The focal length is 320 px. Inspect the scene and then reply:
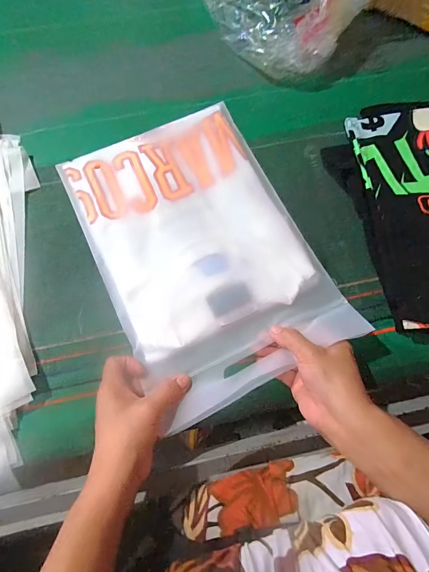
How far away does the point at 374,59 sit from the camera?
19.32 inches

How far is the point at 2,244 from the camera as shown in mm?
399

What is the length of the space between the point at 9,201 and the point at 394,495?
0.525 metres

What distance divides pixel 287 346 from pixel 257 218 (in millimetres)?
159

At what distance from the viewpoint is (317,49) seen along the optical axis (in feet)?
1.461

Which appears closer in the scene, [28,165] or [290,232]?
[290,232]

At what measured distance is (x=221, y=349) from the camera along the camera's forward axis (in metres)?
0.350

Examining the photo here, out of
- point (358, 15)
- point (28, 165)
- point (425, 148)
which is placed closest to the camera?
point (425, 148)

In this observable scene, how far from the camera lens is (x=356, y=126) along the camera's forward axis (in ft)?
1.331

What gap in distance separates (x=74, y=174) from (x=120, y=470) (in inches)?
13.69

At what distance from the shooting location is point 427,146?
1.260 ft

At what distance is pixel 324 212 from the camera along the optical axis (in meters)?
0.419

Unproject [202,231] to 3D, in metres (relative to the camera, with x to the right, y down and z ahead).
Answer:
(-0.015, -0.066, 0.389)

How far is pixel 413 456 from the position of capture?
0.868 ft

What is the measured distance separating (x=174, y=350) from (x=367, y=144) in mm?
343

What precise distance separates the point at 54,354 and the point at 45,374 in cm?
2.3

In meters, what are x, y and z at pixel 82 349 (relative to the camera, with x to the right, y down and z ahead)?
(-0.155, 0.074, 0.376)

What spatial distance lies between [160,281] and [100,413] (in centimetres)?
15.0

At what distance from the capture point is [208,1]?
1.566 ft

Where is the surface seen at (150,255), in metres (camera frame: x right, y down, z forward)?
(-0.076, -0.036, 0.382)

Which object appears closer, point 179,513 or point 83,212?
point 179,513

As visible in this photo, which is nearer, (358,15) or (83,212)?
(83,212)

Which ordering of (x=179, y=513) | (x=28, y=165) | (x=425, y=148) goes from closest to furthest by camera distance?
(x=179, y=513)
(x=425, y=148)
(x=28, y=165)
